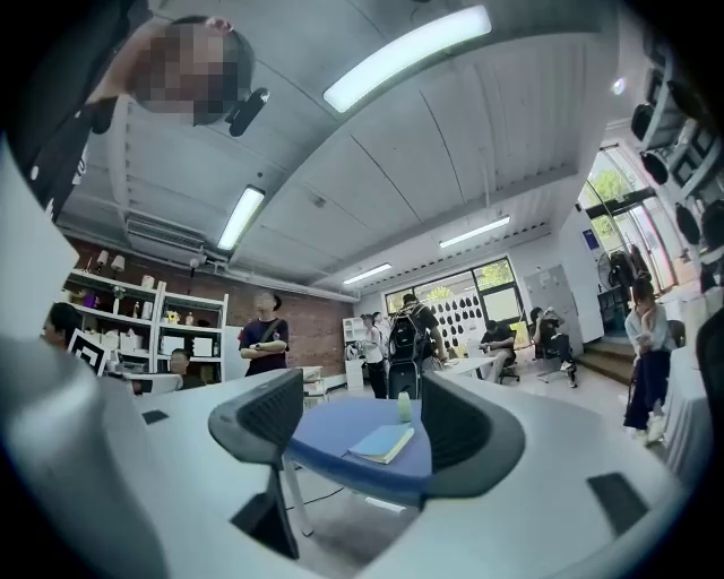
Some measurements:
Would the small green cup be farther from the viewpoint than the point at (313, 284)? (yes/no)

no

